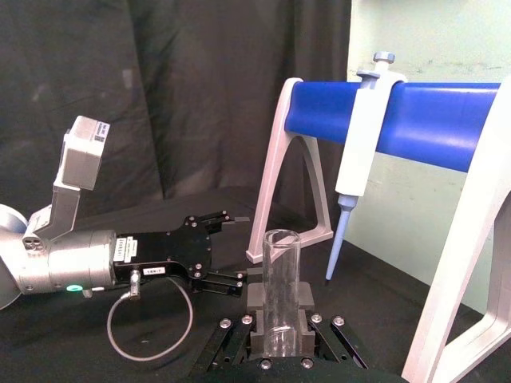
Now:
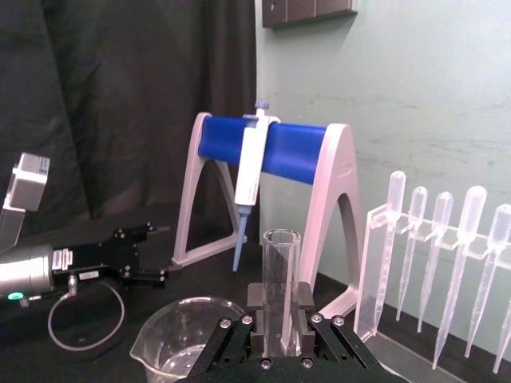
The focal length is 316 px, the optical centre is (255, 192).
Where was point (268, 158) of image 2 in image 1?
[387, 133]
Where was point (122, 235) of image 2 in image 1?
[194, 224]
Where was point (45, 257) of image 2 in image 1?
[107, 245]
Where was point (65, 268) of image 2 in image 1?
[127, 260]
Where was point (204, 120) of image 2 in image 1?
[293, 87]
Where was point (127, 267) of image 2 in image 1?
[198, 266]
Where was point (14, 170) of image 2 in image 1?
[66, 137]
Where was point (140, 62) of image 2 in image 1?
[219, 28]
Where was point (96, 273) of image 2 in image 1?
[162, 269]
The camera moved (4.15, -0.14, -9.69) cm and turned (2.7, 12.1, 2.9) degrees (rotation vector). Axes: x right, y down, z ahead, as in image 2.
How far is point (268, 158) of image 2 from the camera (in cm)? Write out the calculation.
In image 1: (387, 133)
Lens distortion: small
With the camera's turn undone = (387, 133) rotated by (-2.7, -12.1, -2.9) degrees = (311, 147)
Disparity in x = 311 - 268 = 43 px
Pixels from centre = 311 - 255 = 56 px
Depth = (focal length * move right - pixels from centre * move ahead) / disparity = (316 * 4.15 - 56 * (-9.69)) / 43 = (1311.4 - (-542.64)) / 43 = 1854.04 / 43 = 43.1 cm
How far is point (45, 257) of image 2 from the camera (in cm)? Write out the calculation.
In image 1: (107, 245)
Lens distortion: small
With the camera's turn undone = (107, 245) rotated by (-2.7, -12.1, -2.9) degrees = (17, 279)
Disparity in x = 17 - 45 = -28 px
Pixels from centre = 17 - 255 = -238 px
Depth = (focal length * move right - pixels from centre * move ahead) / disparity = (316 * 4.15 - (-238) * (-9.69)) / (-28) = (1311.4 - 2306.22) / (-28) = -994.82 / (-28) = 35.5 cm
